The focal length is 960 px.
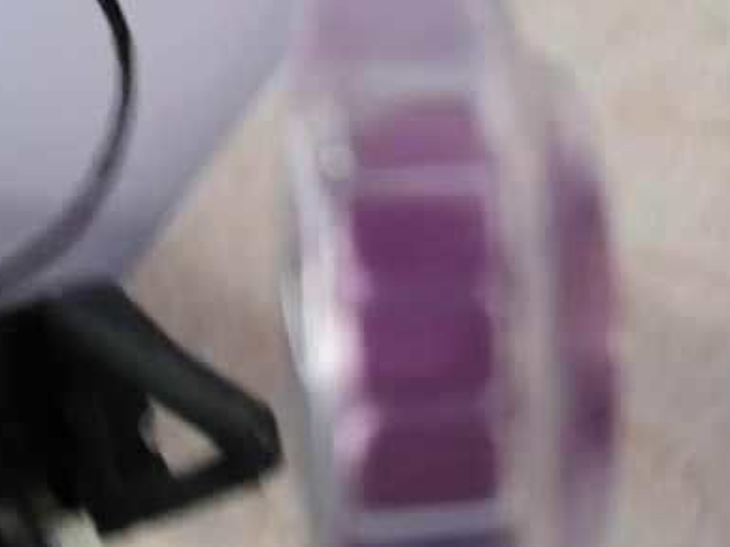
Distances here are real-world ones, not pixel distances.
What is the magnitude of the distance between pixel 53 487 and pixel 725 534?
0.648 feet

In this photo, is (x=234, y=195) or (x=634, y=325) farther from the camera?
(x=234, y=195)

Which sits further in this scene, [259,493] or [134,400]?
[259,493]

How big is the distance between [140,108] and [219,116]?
0.064 m

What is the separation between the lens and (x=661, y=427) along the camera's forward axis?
12.36 inches

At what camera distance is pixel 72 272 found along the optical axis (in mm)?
727

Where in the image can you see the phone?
(444, 378)

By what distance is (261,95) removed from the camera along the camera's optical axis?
2.316 ft

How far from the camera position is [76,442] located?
0.809 ft

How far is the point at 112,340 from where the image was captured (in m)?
0.219

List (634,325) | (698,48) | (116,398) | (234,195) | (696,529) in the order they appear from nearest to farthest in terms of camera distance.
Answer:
(116,398)
(696,529)
(634,325)
(698,48)
(234,195)

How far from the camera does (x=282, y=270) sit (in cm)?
54.6

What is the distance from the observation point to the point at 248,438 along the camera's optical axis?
7.92 inches

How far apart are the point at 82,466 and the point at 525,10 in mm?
370

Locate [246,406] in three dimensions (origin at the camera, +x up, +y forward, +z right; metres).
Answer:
(-0.028, 0.202, -0.025)

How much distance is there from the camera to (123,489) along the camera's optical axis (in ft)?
0.782

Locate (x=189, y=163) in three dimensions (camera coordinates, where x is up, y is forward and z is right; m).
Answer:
(0.086, 0.746, -0.137)
